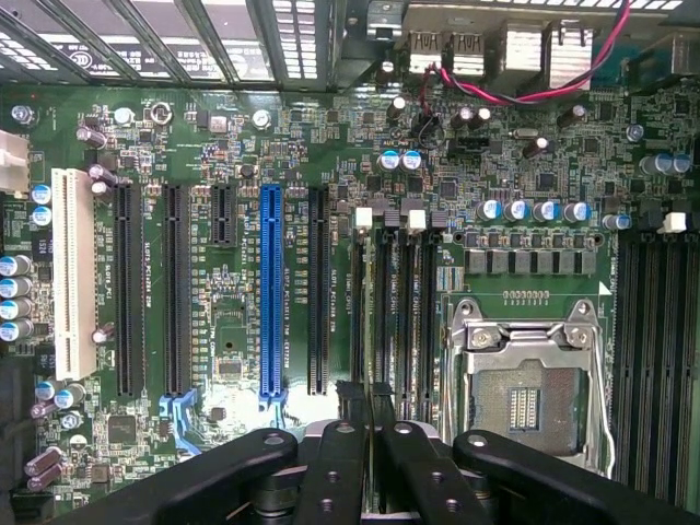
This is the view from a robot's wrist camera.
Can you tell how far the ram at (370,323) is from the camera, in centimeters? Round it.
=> 19 cm
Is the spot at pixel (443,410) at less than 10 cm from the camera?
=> no
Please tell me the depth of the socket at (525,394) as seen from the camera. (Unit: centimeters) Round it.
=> 20 cm
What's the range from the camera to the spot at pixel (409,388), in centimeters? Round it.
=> 19 cm
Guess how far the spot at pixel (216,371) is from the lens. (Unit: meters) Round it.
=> 0.19 m
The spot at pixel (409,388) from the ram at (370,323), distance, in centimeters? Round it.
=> 4 cm
